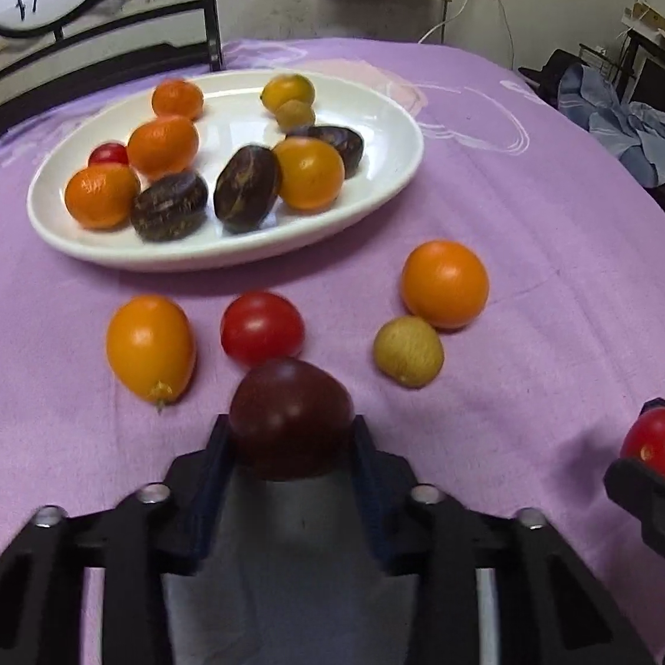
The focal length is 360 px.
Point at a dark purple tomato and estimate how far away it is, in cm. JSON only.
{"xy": [292, 417], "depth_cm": 9.7}
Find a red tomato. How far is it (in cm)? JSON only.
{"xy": [263, 326], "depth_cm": 12.6}
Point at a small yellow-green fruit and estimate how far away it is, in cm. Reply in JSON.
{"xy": [408, 351], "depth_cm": 12.5}
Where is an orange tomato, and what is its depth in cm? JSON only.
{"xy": [149, 347], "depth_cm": 11.8}
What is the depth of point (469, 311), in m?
0.13
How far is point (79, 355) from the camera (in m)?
0.15
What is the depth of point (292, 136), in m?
0.19
